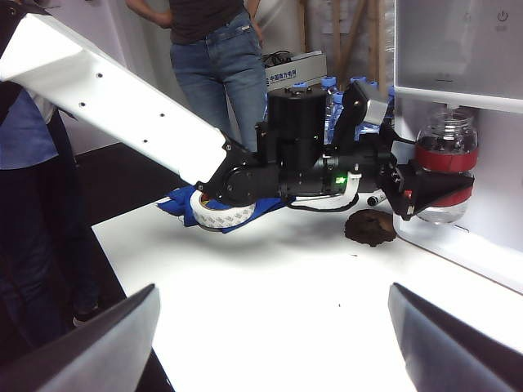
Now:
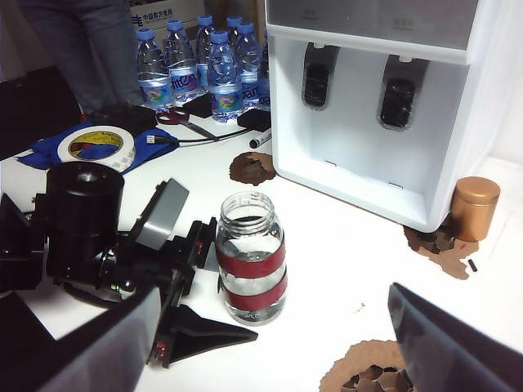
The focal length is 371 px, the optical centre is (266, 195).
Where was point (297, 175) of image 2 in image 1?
[420, 239]
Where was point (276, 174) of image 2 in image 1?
[396, 235]
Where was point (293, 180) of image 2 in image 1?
[416, 244]
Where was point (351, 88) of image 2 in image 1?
[491, 150]
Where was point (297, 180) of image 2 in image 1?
[421, 244]
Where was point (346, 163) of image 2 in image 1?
[481, 230]
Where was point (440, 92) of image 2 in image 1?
out of view
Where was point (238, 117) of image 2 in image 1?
hidden
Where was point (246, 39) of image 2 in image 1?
hidden
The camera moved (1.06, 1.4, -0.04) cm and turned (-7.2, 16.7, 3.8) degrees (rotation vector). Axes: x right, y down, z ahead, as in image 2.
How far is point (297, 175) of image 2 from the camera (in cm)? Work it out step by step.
Match in image 1: (420, 239)
Lens distortion: small
With the camera's turn undone = (420, 239) rotated by (7.2, -16.7, -3.8) degrees = (304, 184)
Parallax in y = 184 - 175 = 9 px, too small to triangulate
Estimated depth ~ 57.4 cm
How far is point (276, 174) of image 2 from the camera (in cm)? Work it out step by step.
Match in image 1: (396, 235)
Lens distortion: small
With the camera's turn undone = (396, 235) rotated by (7.2, -16.7, -3.8) degrees = (283, 182)
Parallax in y = 182 - 174 = 8 px, too small to triangulate
Estimated depth ~ 60.8 cm
